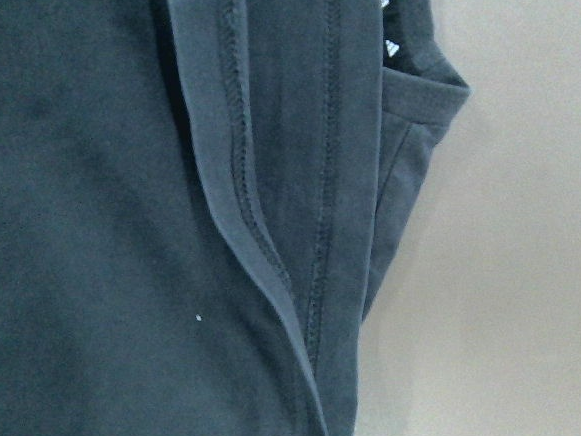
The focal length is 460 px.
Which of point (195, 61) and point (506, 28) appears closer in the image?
point (195, 61)

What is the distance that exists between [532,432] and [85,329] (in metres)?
0.199

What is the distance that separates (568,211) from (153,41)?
0.189m

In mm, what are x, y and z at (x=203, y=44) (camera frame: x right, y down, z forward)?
(-31, -61, 165)

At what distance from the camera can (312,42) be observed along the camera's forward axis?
0.172m

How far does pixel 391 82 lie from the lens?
178 millimetres

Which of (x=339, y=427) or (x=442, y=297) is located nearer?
(x=339, y=427)

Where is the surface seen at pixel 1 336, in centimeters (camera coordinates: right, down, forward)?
(-10.2, 4.2, 16.3)

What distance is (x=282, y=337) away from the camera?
0.174 m

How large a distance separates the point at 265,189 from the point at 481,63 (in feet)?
0.354

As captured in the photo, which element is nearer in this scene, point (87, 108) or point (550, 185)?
point (87, 108)

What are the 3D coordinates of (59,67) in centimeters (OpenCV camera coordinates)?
(-8.1, -5.3, 16.3)

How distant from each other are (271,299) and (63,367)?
0.258 feet

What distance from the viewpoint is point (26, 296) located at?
164 mm

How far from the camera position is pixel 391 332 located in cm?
19.5

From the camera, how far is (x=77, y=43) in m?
0.164

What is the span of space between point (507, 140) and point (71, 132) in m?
0.176

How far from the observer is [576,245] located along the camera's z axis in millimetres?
210

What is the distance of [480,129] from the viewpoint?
199 millimetres

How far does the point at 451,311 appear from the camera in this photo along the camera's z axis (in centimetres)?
20.0

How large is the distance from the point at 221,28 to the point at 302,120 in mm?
43
